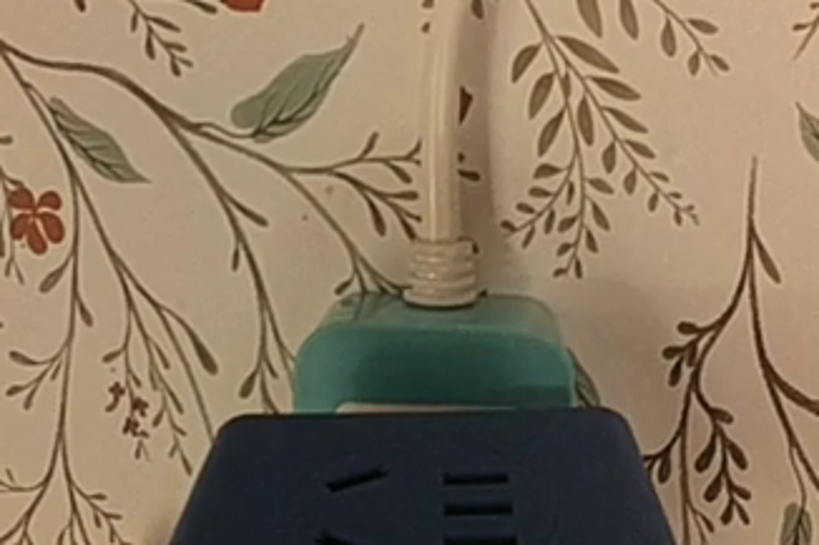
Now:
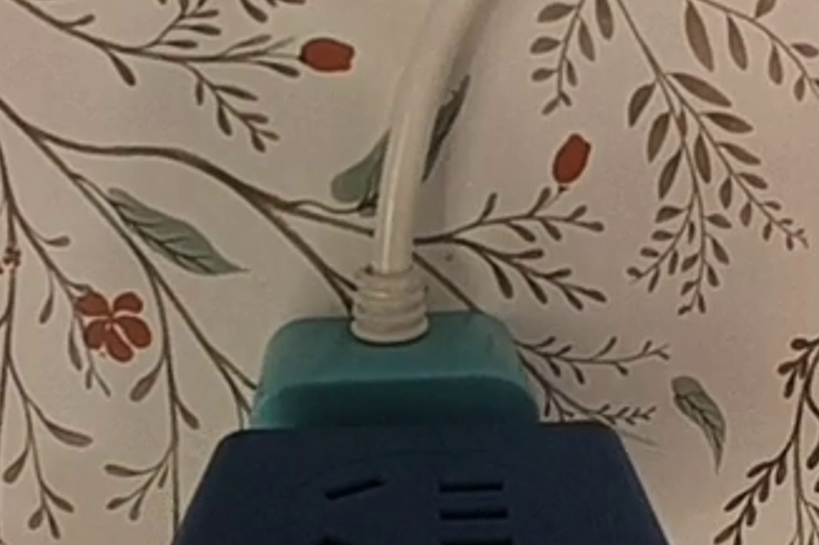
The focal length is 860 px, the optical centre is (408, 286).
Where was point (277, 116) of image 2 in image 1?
[194, 47]
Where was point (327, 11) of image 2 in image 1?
out of view
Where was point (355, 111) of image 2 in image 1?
[260, 47]
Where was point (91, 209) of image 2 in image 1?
[34, 114]
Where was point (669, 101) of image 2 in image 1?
[554, 62]
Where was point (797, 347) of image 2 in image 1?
[685, 332]
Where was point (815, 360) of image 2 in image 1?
[705, 349]
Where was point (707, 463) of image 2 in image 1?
hidden
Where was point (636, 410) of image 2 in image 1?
hidden
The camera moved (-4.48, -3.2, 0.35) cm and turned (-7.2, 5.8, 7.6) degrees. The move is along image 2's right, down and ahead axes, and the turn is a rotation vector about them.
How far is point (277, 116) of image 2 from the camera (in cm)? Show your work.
In image 1: (194, 47)
Lens distortion: too large to triangulate
Depth ~ 15.4 cm
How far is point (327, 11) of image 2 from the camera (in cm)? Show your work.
In image 1: out of view, so can't triangulate
Depth ~ 14.9 cm
